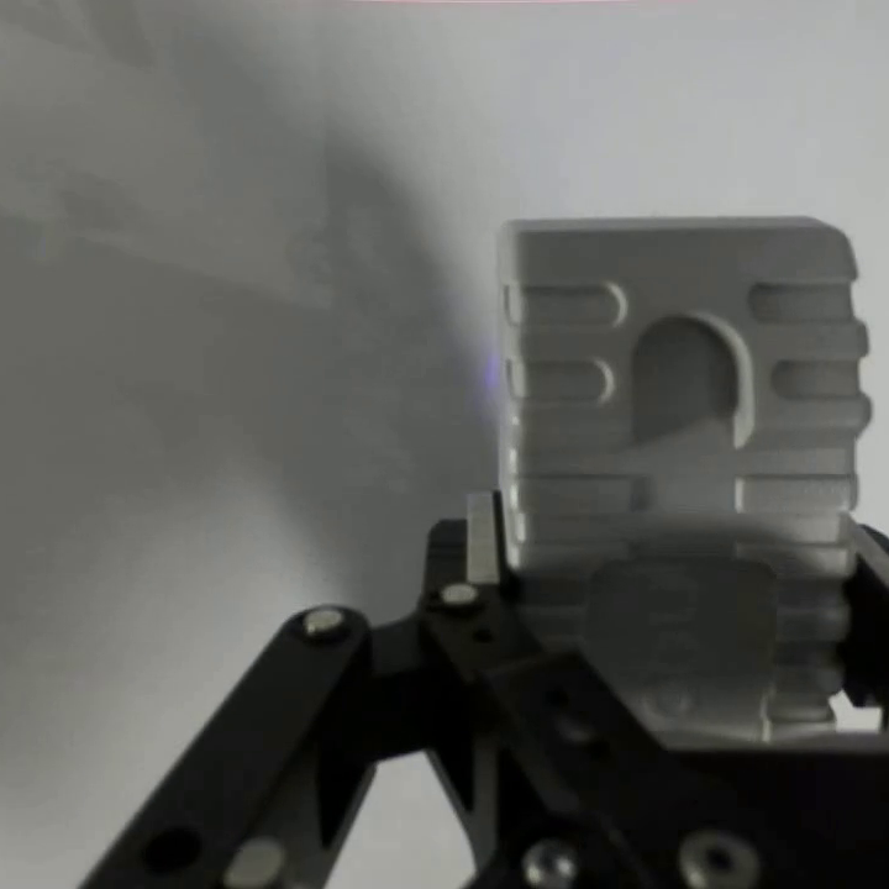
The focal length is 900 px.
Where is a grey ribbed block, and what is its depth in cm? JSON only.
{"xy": [679, 480], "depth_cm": 13.4}
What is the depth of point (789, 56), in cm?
39.5
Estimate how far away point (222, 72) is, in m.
0.325
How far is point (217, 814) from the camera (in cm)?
8.6
